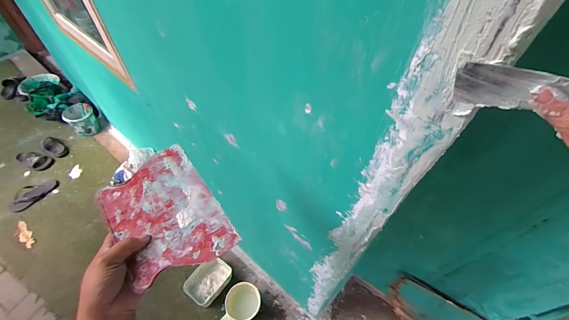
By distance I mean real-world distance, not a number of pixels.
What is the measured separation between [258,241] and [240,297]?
0.34 meters

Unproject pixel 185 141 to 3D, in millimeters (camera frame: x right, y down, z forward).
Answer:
(-341, -63, 946)

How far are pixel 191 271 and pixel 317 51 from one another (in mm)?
1323

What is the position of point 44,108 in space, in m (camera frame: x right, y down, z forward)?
(-1.783, -0.385, 2.046)

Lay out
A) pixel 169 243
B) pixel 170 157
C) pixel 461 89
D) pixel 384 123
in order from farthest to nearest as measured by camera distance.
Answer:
pixel 170 157
pixel 169 243
pixel 384 123
pixel 461 89

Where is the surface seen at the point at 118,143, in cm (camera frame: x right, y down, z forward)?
(-121.3, -12.0, 200.7)

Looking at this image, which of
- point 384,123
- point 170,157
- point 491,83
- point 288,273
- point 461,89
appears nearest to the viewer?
point 491,83

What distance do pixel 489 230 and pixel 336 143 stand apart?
1.722 ft

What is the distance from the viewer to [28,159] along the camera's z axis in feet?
6.60

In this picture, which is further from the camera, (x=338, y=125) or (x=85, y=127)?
(x=85, y=127)

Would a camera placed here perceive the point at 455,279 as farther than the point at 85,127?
No

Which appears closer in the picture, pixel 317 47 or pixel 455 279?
pixel 317 47

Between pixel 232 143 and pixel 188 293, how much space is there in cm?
96.4

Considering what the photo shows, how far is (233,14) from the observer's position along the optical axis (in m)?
0.41

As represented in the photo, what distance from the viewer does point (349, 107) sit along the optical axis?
0.36 m

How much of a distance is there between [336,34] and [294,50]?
0.08 meters

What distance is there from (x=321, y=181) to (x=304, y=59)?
0.23 m

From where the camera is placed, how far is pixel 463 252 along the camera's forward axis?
781 mm

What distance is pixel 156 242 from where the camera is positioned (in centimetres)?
38.8

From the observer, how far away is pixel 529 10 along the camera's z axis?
7.58 inches

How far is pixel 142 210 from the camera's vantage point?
0.41m

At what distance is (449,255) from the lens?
830 mm

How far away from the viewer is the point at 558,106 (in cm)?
19.8
